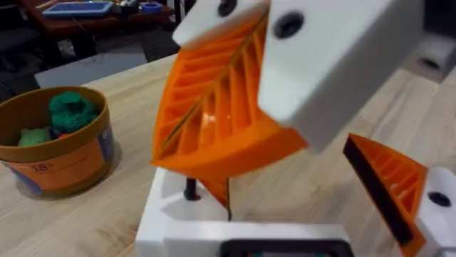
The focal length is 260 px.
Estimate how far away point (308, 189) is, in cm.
37.3
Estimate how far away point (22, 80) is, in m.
2.41
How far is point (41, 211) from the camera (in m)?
0.33
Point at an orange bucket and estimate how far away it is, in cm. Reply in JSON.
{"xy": [65, 160], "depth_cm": 30.4}
